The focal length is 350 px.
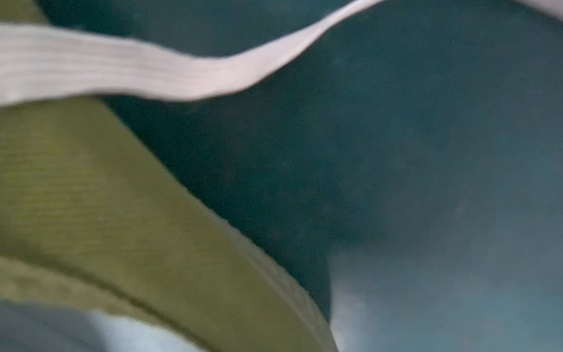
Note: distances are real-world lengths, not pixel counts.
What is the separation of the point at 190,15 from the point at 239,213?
0.061 meters

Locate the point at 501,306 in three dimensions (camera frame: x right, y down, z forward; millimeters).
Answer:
(75, 42, 126)

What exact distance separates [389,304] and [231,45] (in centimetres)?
9.7

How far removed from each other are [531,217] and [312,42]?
89mm

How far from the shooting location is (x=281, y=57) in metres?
0.108

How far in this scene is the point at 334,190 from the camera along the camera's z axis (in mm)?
117

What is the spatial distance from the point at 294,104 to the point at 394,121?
0.032 metres

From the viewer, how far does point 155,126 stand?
0.112 metres

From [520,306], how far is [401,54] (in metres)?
0.090

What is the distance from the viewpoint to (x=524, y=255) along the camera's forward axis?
12.3 centimetres

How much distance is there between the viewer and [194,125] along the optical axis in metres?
0.112

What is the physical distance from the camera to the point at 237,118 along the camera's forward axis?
0.369 feet

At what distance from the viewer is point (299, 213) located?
118 millimetres

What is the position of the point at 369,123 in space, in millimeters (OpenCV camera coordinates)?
(27, -16, 114)

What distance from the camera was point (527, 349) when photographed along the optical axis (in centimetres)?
12.9

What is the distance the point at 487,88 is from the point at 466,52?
12 millimetres

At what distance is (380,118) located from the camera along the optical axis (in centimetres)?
11.4

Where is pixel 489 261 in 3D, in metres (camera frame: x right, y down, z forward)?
(0.069, 0.027, 0.123)

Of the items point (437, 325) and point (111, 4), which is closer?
point (111, 4)
